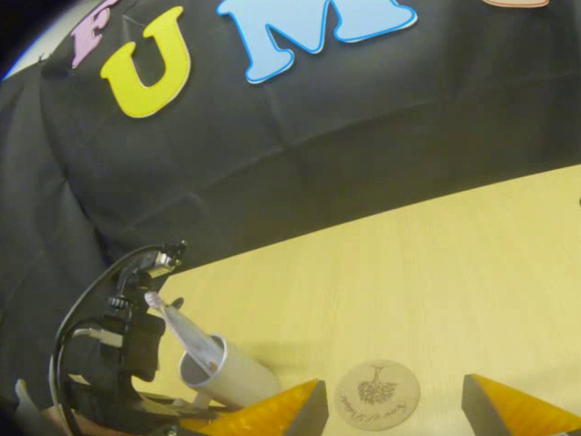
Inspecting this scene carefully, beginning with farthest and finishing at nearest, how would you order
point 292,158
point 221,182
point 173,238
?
1. point 173,238
2. point 221,182
3. point 292,158

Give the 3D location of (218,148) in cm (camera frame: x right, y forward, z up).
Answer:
(-17.5, 65.8, 18.1)

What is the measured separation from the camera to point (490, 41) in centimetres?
34.1

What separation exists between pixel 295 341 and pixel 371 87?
1.608ft

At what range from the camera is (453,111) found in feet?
1.450

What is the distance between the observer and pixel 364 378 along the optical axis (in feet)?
0.823

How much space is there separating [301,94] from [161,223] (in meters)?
0.560

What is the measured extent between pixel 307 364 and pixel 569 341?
0.947ft

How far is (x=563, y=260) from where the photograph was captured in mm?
228

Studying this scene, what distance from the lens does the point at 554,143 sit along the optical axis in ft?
1.250

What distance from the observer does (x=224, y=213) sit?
745 mm

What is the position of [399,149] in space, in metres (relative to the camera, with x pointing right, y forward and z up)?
(0.199, 0.522, 0.154)

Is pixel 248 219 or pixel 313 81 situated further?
pixel 248 219

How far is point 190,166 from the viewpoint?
702mm

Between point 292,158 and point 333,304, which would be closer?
point 333,304

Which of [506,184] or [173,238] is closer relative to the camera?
[506,184]

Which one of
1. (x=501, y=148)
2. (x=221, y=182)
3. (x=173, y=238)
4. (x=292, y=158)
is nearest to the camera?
(x=501, y=148)

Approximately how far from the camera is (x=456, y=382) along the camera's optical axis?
0.634 ft

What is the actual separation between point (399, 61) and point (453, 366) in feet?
1.749

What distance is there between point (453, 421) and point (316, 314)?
0.244m

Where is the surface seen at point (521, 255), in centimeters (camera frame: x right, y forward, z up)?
(27.9, 27.6, -4.7)

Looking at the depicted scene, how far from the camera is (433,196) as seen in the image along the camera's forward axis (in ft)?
1.780

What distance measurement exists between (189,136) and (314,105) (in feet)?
1.032
